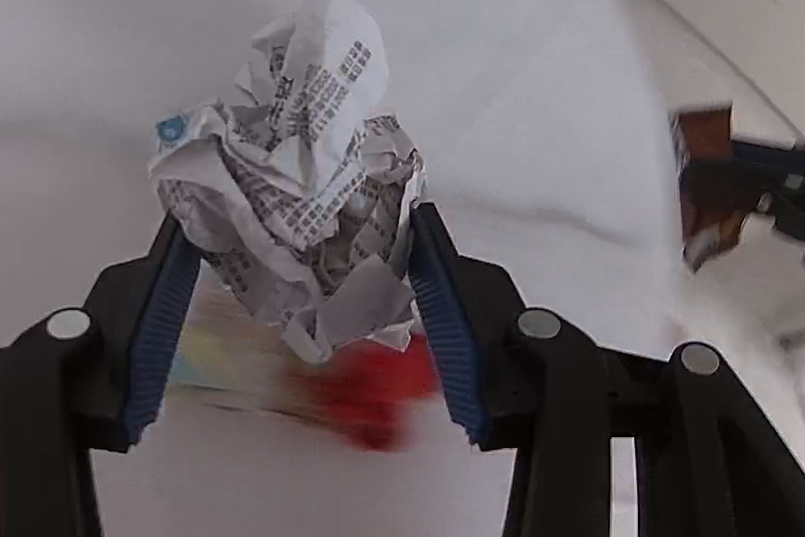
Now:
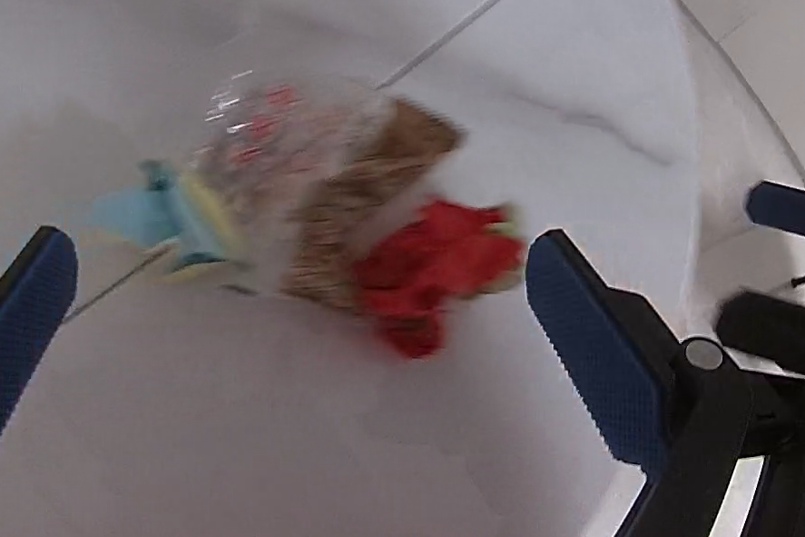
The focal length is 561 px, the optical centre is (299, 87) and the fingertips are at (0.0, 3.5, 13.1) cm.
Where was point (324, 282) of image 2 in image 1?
[299, 397]
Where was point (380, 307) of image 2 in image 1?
[345, 416]
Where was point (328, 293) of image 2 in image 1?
[303, 408]
